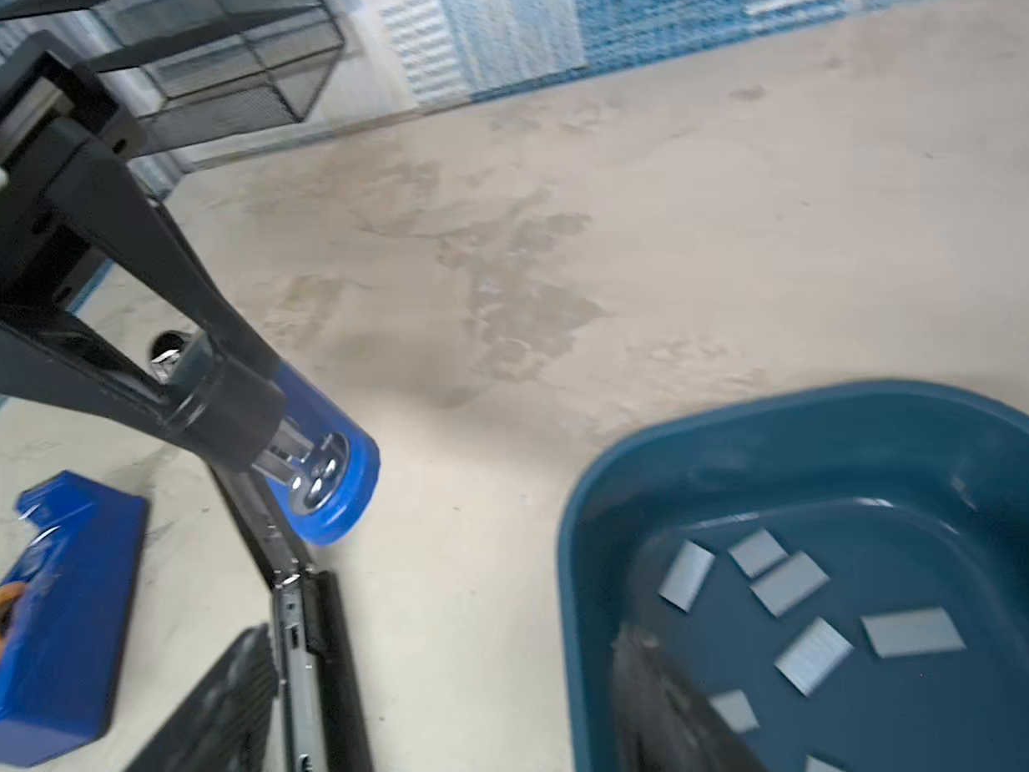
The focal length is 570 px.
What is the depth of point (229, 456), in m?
0.16
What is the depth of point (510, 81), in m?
0.60
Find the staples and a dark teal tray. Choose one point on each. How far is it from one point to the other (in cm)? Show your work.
Staples: pixel (814, 653), depth ≈ 21.4 cm
Dark teal tray: pixel (605, 511), depth ≈ 23.8 cm
Offset across the image ≈ 8.5 cm
Depth offset = 23.8 − 21.4 = 2.4 cm
Total distance = √(offset across the image² + depth offset²) = √(8.5² + 2.4²) = 8.8 cm
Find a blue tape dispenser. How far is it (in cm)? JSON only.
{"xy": [42, 613], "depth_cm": 32.3}
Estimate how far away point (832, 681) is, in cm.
21.1
